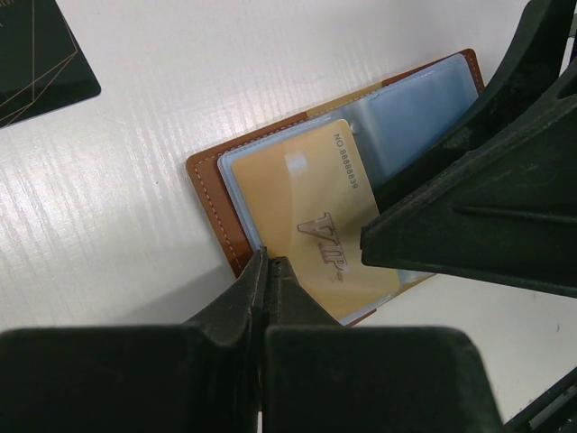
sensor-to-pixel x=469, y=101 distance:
17.8 centimeters
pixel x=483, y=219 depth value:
11.6 centimeters
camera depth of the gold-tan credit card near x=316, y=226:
15.4 centimeters
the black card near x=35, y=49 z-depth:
12.5 centimeters
